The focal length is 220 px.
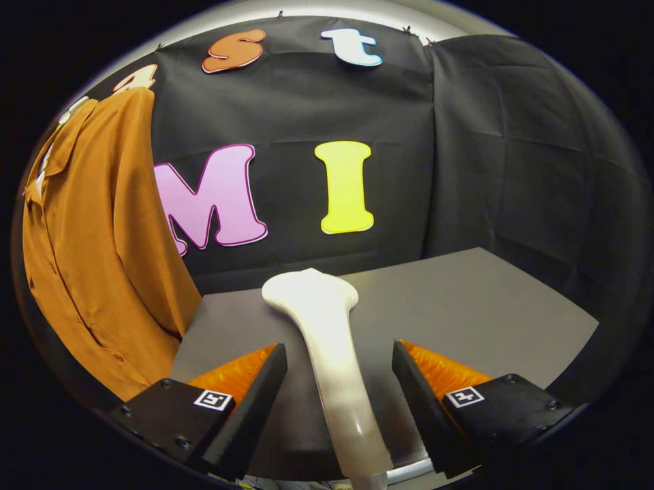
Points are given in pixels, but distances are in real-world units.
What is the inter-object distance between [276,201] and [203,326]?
1.570 ft

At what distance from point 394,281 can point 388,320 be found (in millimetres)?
83

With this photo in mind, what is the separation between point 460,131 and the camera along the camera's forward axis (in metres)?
0.597

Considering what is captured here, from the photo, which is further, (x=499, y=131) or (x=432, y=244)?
(x=432, y=244)

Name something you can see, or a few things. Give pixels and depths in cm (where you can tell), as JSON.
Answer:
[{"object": "grey table", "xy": [478, 306], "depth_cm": 21.9}, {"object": "white garment steamer", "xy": [327, 340]}, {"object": "orange-brown shirt", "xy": [97, 245]}]

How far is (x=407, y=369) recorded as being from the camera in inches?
4.01

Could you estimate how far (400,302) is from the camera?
251mm

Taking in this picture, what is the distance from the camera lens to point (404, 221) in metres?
0.792

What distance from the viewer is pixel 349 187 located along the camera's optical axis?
2.244 feet

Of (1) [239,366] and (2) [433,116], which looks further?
(2) [433,116]

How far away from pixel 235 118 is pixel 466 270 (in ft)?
2.284

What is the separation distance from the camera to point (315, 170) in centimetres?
63.4

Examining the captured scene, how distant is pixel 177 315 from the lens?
231 mm

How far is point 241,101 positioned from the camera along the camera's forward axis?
48.2 cm

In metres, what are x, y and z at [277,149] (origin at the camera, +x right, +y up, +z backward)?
(-0.145, 0.316, -0.577)

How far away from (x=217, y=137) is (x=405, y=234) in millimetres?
748

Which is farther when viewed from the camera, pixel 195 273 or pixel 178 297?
pixel 195 273

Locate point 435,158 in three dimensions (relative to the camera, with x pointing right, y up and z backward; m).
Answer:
(0.412, 0.392, -0.727)
